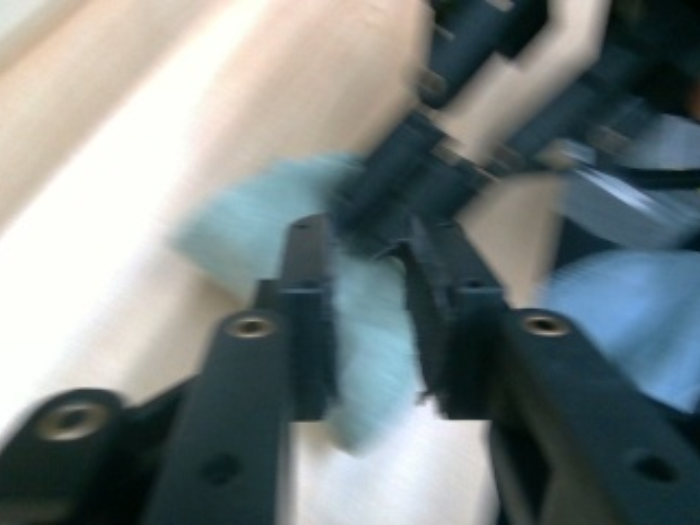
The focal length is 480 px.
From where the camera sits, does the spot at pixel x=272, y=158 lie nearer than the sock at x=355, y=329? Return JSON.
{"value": false}
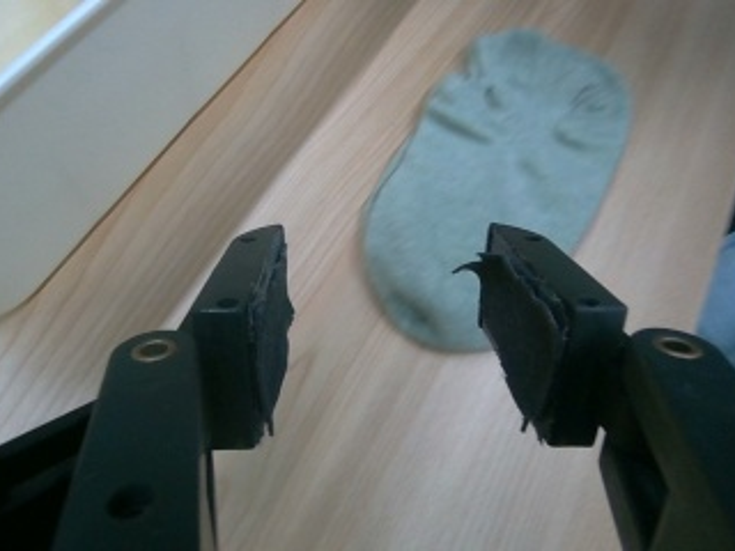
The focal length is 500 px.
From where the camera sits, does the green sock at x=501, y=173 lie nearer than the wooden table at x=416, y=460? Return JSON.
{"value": false}
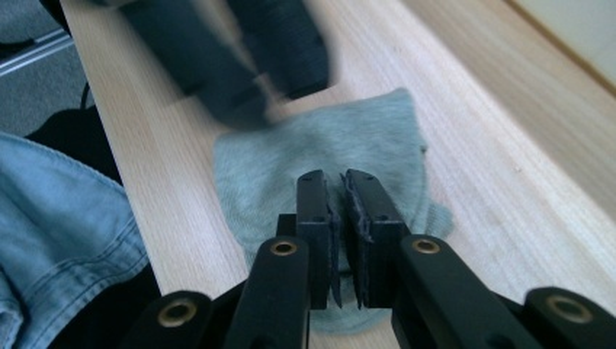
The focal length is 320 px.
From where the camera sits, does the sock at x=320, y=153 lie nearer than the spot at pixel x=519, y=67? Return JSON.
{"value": true}
